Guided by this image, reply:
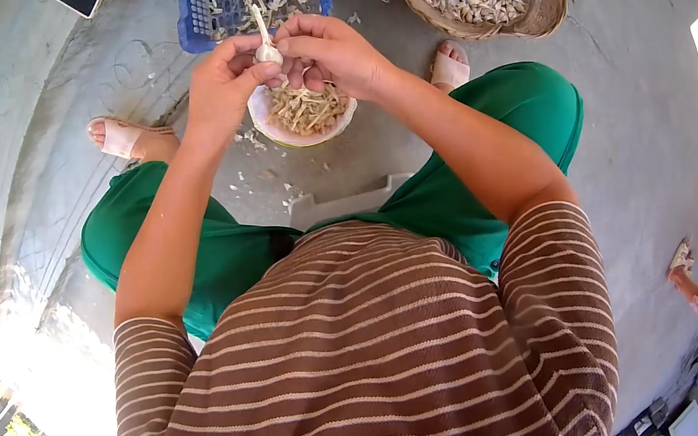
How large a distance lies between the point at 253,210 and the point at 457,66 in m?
0.682

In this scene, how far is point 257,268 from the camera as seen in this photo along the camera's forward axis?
0.481 metres

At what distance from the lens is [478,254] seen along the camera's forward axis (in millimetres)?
418

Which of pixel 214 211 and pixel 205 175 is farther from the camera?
pixel 214 211

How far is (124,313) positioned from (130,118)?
569 millimetres

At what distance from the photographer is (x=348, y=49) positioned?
10.68 inches

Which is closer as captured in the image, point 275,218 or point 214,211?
point 214,211

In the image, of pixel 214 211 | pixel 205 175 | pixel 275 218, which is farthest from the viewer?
pixel 275 218

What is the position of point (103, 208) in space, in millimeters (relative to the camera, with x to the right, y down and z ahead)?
(-331, -13, 332)

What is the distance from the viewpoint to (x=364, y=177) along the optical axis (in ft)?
2.866

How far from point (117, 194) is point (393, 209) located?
0.418m

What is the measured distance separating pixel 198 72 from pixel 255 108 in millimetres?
335

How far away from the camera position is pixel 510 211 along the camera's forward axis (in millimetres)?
305

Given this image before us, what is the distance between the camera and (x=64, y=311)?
124.6cm

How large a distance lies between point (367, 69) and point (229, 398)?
0.308 m

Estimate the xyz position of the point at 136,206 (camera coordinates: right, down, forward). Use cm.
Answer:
(-29.2, -1.5, 36.4)

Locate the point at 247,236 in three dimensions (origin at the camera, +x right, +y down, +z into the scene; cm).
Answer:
(-15.8, 3.0, 47.5)

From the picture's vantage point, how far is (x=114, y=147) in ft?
1.836

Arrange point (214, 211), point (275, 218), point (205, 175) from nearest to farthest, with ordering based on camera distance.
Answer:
point (205, 175) → point (214, 211) → point (275, 218)

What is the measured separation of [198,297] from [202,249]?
0.227 ft

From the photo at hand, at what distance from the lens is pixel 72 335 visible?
1373 mm

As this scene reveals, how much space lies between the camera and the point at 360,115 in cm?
80.9
